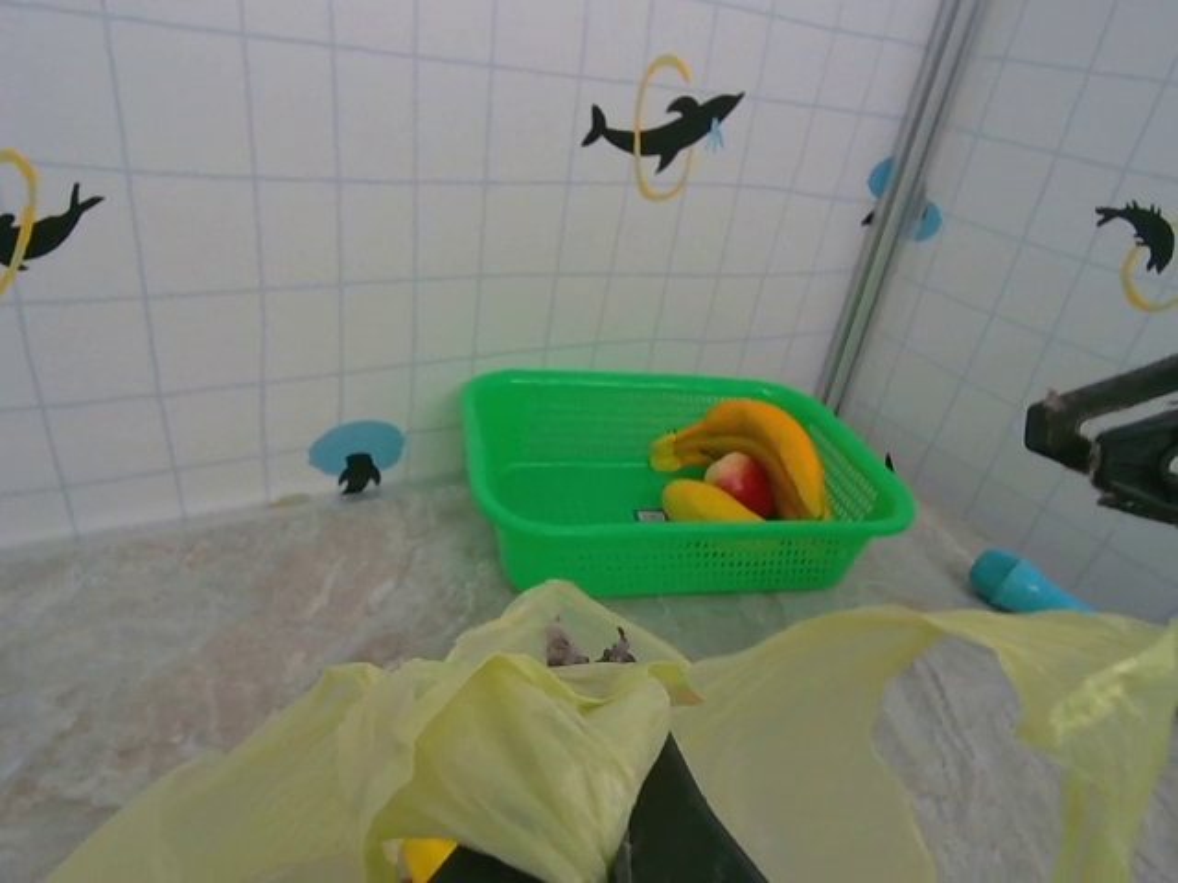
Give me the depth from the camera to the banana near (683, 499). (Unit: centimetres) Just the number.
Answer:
66.9
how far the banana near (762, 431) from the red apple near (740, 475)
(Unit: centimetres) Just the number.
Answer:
4.7
